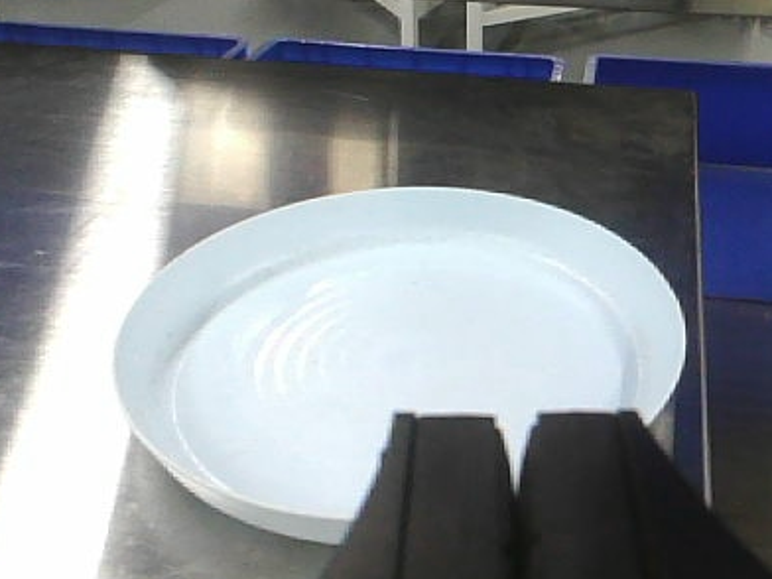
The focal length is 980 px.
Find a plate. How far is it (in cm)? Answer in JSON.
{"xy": [333, 314], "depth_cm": 36.0}
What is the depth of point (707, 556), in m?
0.086
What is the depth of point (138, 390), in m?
0.306
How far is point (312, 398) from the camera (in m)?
0.320
